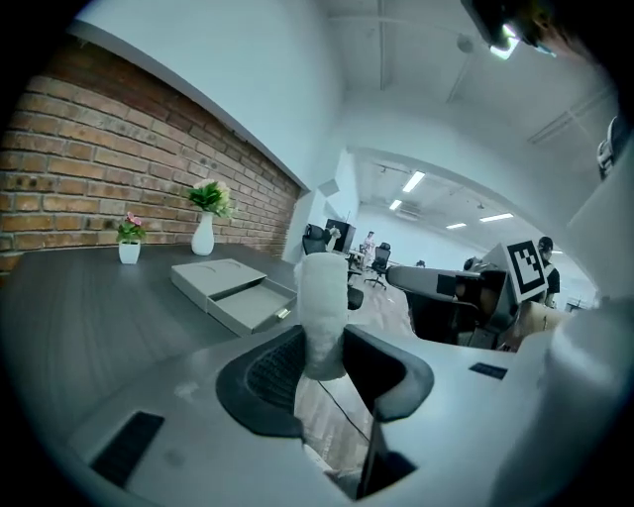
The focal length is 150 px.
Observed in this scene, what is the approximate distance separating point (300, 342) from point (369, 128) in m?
2.21

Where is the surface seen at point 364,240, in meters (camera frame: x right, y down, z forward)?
(1.643, -0.486, 5.329)

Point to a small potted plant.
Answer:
(129, 248)

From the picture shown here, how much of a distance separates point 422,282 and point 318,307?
117 mm

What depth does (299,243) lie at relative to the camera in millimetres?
1695

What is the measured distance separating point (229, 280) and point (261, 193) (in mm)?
916

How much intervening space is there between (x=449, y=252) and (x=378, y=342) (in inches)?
251.15

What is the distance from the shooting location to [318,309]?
0.09 m

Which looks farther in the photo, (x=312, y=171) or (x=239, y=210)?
(x=312, y=171)

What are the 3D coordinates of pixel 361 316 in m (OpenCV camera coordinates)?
(0.622, 0.937, 2.080)

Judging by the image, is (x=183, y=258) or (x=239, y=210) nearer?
(x=183, y=258)

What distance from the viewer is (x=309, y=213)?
165.5 cm

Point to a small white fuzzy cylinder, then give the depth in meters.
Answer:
[321, 308], 0.092 meters

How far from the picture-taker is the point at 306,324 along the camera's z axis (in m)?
0.09

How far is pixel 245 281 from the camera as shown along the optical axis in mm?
410

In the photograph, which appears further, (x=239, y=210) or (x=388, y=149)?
(x=388, y=149)

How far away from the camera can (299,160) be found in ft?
3.96

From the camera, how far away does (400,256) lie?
4.96m

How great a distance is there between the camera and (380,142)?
1.45 m
